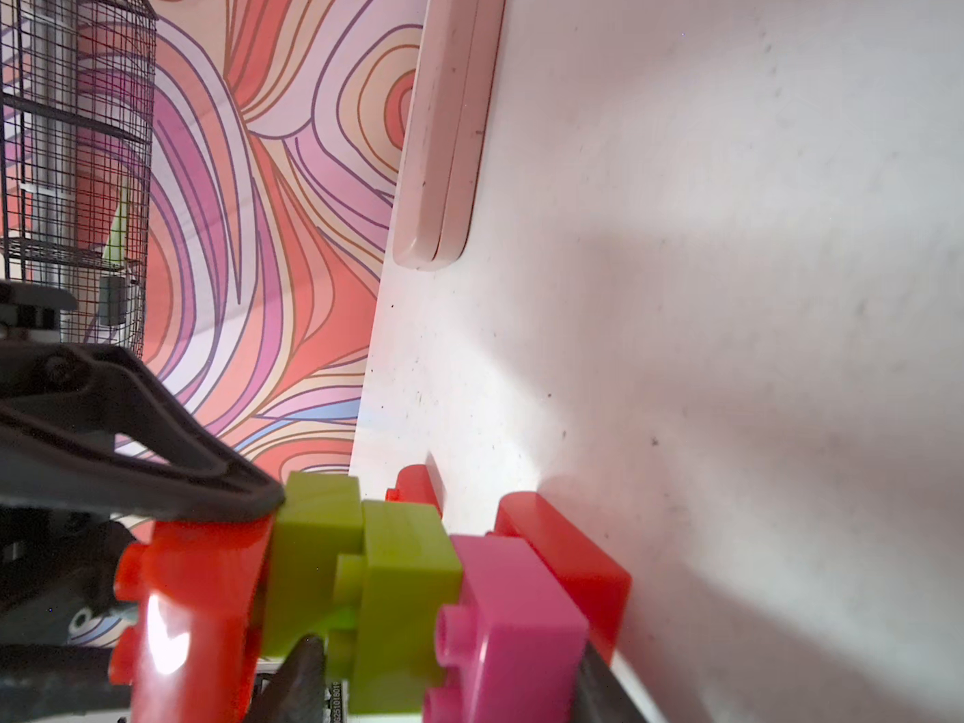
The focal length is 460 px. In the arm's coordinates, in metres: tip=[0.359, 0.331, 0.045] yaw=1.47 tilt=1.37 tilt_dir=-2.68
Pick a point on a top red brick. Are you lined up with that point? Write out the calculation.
Top red brick: pixel (198, 648)
Where the gripper would land, going straight down: (451, 658)
Offset right in the image ≈ 0.007 m (measured in the arm's xy plane; from this camera angle, the point appears left of the landing spot)
Offset up in the image ≈ 0.001 m
Image right, in the arm's axes = (cos(yaw), sin(yaw)) = (cos(1.47), sin(1.47)) = (0.101, 0.995)
Image up, in the arm's axes = (-sin(yaw), cos(yaw)) = (-0.995, 0.101)
Move = offset right * image right + offset up * image up = 0.007 * (0.101, 0.995) + 0.001 * (-0.995, 0.101) = (0.000, 0.007) m
New position = tip + move = (0.359, 0.331) + (0.000, 0.007) = (0.359, 0.338) m
Distance to move = sqrt(0.000^2 + 0.007^2) = 0.007 m
Lined up (within 0.02 m)? 0.007 < 0.02, so yes
